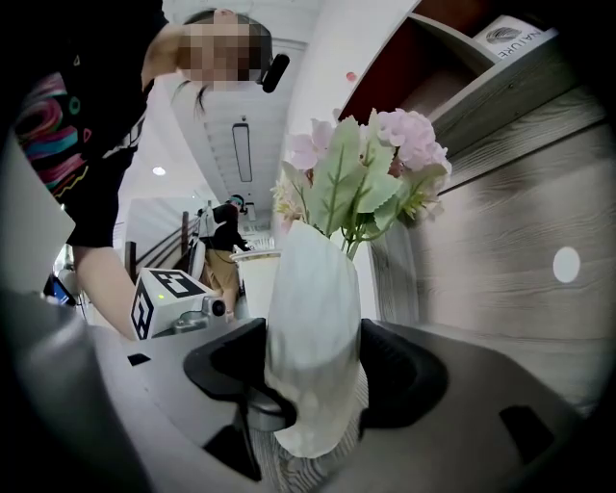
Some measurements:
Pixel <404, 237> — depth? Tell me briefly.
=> Pixel <404, 237> appears at a camera distance of 32.8 cm.
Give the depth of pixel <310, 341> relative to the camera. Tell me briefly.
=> Judging by eye, pixel <310, 341> is 7.6 cm from the camera.
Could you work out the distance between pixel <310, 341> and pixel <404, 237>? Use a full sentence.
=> Measured in 3D, the distance from pixel <310, 341> to pixel <404, 237> is 35.7 cm.
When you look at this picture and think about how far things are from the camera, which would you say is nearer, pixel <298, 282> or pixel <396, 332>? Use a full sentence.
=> Looking at pixel <298, 282> and pixel <396, 332>, what sits nearer the lens is pixel <396, 332>.
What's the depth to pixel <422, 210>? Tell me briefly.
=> The camera depth at pixel <422, 210> is 29.8 cm.
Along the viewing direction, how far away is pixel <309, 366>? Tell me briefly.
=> Pixel <309, 366> lies at roughly 7.2 cm from the camera.
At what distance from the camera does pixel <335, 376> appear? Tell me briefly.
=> The camera sees pixel <335, 376> at a depth of 7.2 cm.
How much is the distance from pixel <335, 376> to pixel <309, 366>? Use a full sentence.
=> Measured in 3D, the distance from pixel <335, 376> to pixel <309, 366> is 1.9 cm.
